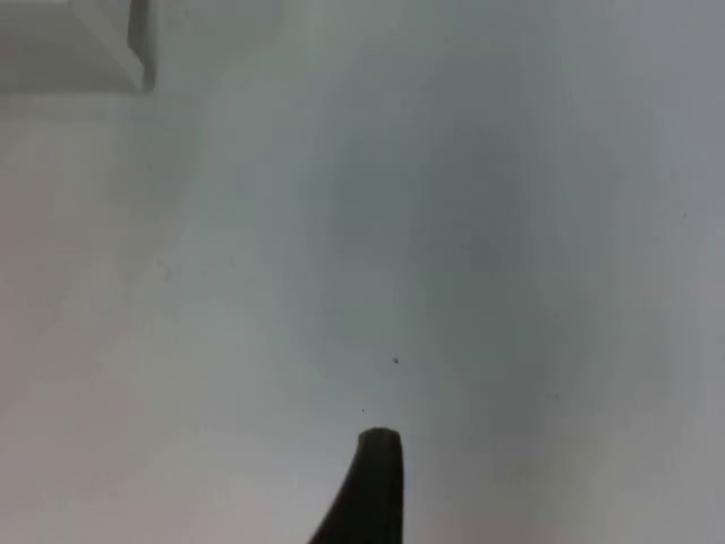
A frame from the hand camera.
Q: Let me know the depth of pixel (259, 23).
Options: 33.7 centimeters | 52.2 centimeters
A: 33.7 centimeters
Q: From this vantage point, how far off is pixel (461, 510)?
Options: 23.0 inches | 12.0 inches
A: 12.0 inches
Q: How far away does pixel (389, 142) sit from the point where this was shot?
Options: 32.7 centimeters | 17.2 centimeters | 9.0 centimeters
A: 32.7 centimeters
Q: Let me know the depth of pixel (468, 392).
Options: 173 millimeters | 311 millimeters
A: 311 millimeters
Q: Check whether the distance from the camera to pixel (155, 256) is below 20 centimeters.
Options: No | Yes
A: No
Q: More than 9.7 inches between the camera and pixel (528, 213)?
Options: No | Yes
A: Yes
